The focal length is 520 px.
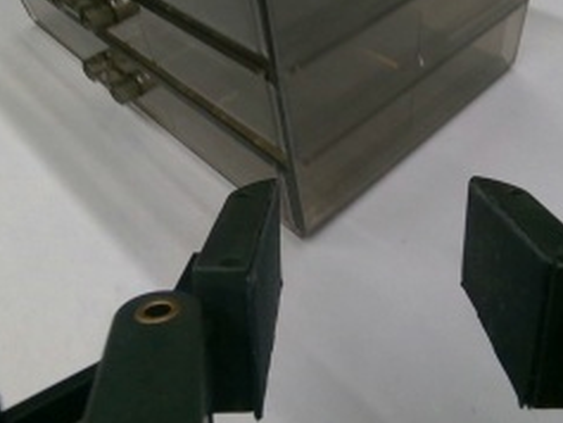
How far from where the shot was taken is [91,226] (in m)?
0.202

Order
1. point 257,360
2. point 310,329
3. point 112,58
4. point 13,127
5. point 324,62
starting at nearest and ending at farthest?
1. point 257,360
2. point 324,62
3. point 310,329
4. point 112,58
5. point 13,127

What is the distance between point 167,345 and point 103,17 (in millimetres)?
169

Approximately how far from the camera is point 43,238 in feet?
0.663

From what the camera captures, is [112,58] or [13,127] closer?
[112,58]

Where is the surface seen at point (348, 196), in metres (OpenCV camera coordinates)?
(0.024, -0.006, 0.184)

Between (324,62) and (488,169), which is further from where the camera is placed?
(488,169)

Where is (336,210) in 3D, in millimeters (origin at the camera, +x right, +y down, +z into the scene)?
(20, -1, 183)

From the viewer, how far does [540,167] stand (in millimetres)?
186

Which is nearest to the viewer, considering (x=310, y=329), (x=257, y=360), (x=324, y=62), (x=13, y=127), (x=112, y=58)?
(x=257, y=360)

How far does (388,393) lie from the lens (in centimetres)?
14.5

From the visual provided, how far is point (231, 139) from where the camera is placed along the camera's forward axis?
176mm

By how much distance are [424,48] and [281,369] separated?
0.111 metres

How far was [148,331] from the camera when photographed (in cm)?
6.5

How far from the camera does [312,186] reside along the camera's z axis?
0.541ft

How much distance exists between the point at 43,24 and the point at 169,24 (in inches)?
6.55

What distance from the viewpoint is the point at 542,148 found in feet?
0.628

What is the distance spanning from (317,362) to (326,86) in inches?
3.15

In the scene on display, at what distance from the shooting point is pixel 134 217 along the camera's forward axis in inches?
7.94

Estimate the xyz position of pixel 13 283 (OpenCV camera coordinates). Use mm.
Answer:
(-93, 25, 191)

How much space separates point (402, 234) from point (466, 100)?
0.072m

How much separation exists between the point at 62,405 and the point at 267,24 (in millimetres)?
88

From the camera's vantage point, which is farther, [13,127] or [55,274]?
[13,127]
